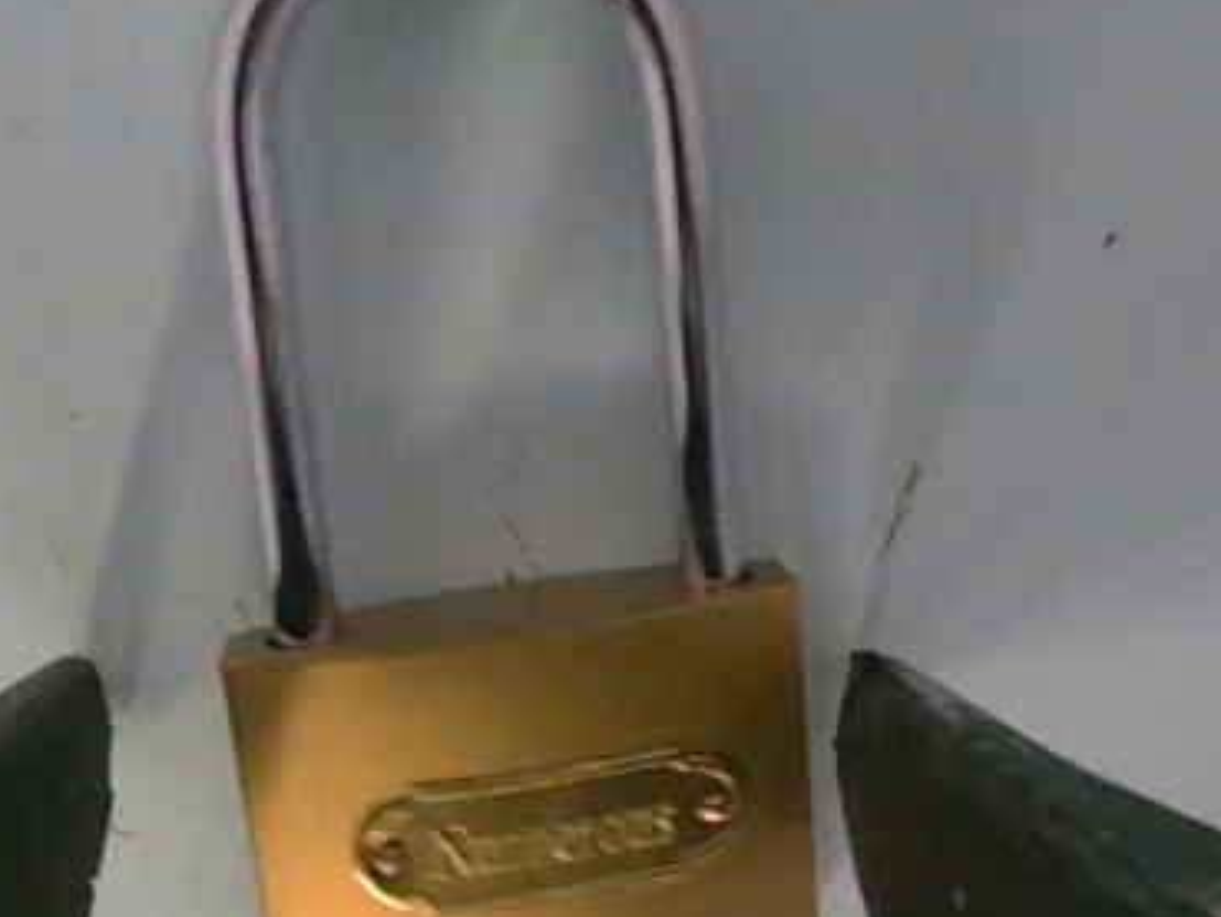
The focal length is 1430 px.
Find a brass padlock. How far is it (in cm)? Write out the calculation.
Pixel: (521, 746)
Edges: (263, 492), (719, 412)
Apparent size = sqrt((719 - 263)**2 + (492 - 412)**2) = 463 px
Physical size ~ 4.7 cm
Depth = focal length * physical size / apparent size = 1430 * 4.7 / 463 = 14.5 cm
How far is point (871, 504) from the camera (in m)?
0.148
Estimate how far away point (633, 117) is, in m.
0.138
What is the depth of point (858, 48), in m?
0.137
